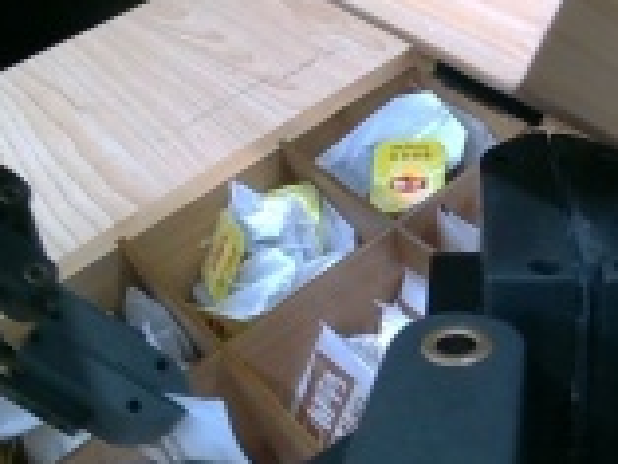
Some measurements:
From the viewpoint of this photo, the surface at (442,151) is 33.1 cm away.
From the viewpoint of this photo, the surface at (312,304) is 28.6 cm away.
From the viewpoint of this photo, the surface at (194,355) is 30.1 cm away.
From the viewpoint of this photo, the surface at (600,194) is 8.8 cm away.
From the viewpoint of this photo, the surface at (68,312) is 22.2 cm away.
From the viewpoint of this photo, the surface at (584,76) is 6.9 cm away.
